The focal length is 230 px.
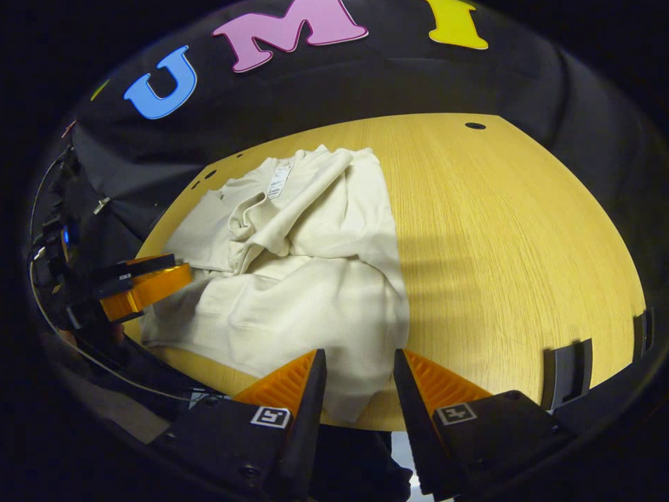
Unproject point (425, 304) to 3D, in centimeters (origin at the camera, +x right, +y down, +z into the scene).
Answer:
(8.5, 5.7, 19.2)

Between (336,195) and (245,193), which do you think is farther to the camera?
(245,193)

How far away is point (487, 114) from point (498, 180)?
0.467m

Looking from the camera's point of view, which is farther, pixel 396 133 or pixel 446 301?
pixel 396 133

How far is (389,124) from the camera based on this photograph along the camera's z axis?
507 millimetres

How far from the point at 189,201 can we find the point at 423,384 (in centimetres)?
76.5

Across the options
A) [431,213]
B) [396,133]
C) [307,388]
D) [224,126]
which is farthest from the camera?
[224,126]

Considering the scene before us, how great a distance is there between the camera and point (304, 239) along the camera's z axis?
0.262m

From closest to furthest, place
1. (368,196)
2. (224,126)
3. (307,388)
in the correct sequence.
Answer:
(307,388), (368,196), (224,126)

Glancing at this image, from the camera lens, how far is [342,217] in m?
0.283

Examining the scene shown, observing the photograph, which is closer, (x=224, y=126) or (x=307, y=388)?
(x=307, y=388)

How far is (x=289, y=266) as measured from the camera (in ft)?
0.868

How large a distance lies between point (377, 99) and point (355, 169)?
39.4cm

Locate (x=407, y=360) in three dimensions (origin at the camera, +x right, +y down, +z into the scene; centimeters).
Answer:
(4.4, 7.7, 11.8)

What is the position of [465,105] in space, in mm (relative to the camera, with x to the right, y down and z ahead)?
(379, -505, 446)

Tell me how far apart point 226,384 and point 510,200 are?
447 mm

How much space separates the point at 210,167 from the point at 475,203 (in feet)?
3.013

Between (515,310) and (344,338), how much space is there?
0.165 meters

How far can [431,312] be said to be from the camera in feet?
0.605

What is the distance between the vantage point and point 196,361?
0.215 meters

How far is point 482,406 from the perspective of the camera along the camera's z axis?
0.172ft

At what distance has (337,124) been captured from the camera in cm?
60.7

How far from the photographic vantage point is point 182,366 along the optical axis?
0.216 m
